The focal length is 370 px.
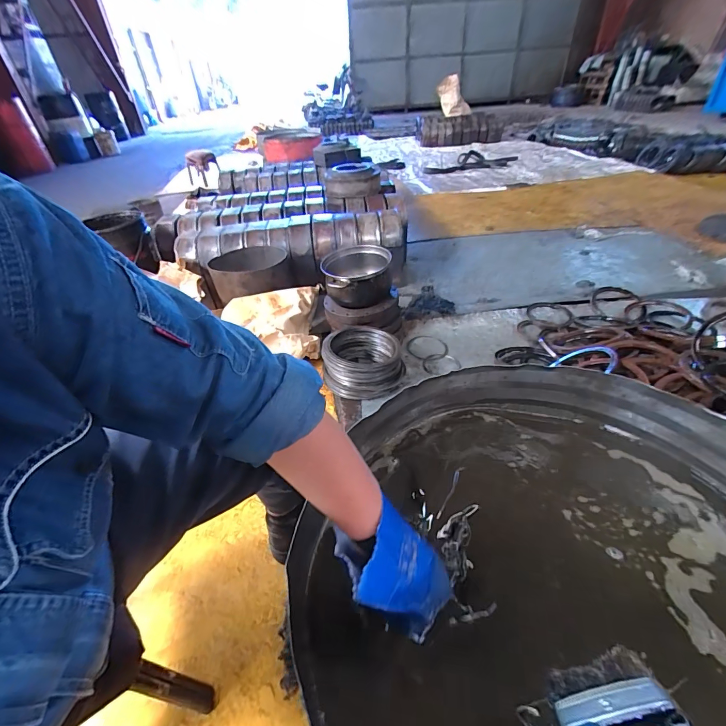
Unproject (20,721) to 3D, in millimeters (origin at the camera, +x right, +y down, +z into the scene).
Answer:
(-177, 185, 191)

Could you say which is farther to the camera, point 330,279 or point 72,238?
point 330,279

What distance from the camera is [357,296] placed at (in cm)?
117.3

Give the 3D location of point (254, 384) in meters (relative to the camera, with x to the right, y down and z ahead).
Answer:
(-0.086, 0.017, 0.295)

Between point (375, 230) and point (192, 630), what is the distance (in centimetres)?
148.7

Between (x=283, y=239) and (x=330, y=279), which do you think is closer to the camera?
(x=330, y=279)

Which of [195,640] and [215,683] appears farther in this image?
[195,640]

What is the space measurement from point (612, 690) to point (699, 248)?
8.716 feet

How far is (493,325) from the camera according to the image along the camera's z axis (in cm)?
135.8

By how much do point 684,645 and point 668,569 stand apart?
77 millimetres

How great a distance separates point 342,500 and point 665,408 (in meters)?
0.482

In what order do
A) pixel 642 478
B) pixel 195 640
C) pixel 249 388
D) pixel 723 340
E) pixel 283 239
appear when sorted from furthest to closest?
1. pixel 283 239
2. pixel 723 340
3. pixel 195 640
4. pixel 642 478
5. pixel 249 388

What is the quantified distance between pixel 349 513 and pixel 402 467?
228mm

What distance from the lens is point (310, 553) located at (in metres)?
0.431

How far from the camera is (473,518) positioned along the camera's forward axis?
1.647 ft

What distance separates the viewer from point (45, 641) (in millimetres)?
209

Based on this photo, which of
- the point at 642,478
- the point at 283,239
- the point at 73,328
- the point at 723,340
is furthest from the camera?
the point at 283,239

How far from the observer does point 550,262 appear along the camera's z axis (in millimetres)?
1939

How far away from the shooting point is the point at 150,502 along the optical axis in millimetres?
445

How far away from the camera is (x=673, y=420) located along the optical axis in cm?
52.0

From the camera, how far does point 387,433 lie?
58.1 cm

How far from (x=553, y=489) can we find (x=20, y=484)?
1.848 ft

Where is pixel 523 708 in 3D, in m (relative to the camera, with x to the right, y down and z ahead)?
(0.146, 0.315, 0.337)
